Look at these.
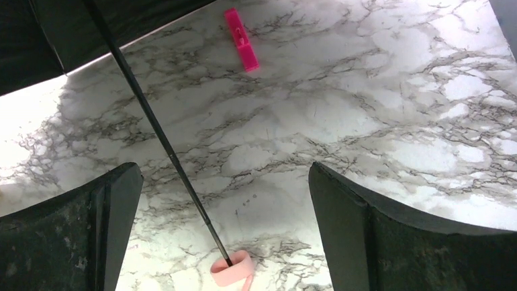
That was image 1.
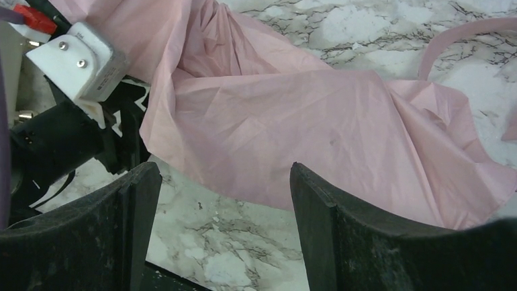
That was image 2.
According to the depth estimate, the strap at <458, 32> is 277 mm from the camera.
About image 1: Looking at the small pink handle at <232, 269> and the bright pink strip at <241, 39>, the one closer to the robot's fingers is the small pink handle.
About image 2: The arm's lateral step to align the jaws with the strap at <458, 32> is 222 mm right.
